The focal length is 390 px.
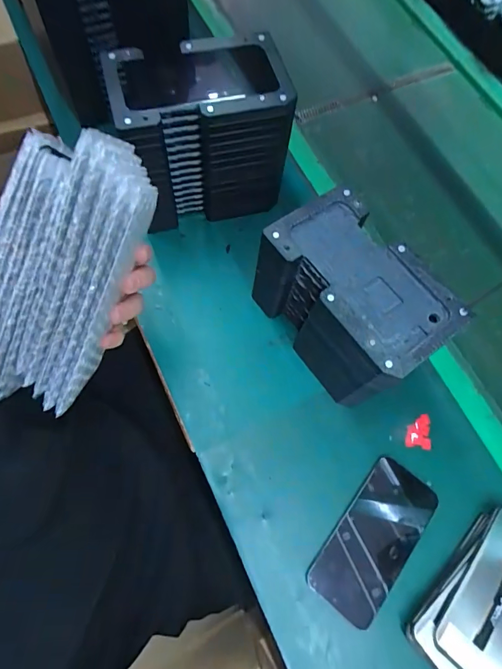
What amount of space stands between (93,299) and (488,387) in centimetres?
49.2

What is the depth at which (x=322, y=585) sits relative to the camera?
1.290 ft

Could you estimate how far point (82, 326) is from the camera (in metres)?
0.272

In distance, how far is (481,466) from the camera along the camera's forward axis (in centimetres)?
45.7

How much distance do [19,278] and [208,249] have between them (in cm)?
29.5

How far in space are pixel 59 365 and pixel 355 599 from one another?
36.0 centimetres

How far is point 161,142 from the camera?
401 millimetres

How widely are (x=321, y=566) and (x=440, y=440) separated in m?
0.201

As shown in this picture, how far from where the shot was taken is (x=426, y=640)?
37.0 cm

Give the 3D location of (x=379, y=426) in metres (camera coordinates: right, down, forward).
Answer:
(0.151, 0.109, 0.458)

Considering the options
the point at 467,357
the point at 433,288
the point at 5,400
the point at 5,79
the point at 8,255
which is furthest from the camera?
the point at 5,79

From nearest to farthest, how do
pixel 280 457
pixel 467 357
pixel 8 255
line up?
pixel 8 255 < pixel 280 457 < pixel 467 357

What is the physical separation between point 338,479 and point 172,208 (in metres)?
0.388

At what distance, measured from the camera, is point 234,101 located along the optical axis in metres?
0.379

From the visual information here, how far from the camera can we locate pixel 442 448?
0.461 meters

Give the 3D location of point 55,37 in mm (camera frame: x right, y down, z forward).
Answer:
(-234, -356, 467)

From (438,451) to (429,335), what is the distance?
0.182 meters

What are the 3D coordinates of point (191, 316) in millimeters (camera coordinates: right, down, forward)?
(-76, -24, 500)

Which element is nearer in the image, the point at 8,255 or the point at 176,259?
the point at 8,255

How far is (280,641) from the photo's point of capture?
37.8cm

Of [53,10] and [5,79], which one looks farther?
[5,79]

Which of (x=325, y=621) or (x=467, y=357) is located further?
(x=467, y=357)

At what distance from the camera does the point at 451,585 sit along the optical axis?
392mm
